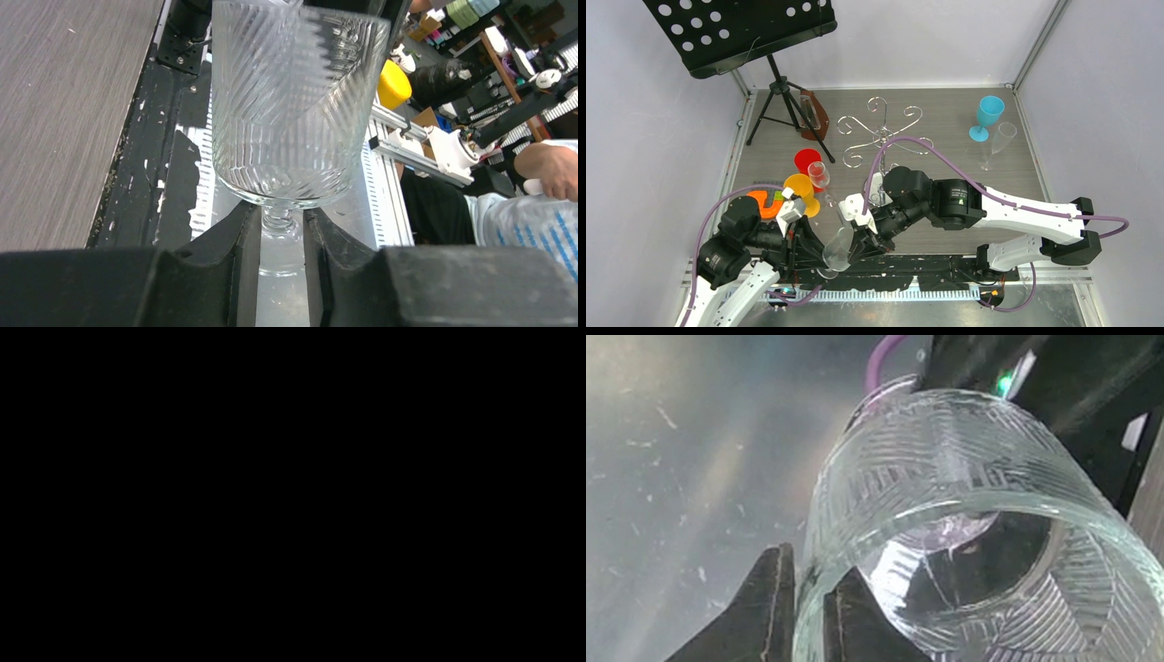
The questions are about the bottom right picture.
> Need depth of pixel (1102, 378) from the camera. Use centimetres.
Approximately 18.0 centimetres
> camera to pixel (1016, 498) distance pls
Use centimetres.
Approximately 12.8 centimetres
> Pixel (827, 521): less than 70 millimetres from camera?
Nope
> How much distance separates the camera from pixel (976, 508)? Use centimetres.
Approximately 12.7 centimetres
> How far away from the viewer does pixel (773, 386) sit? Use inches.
Approximately 20.6 inches
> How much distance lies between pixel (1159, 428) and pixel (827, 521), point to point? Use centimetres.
Approximately 40.1 centimetres
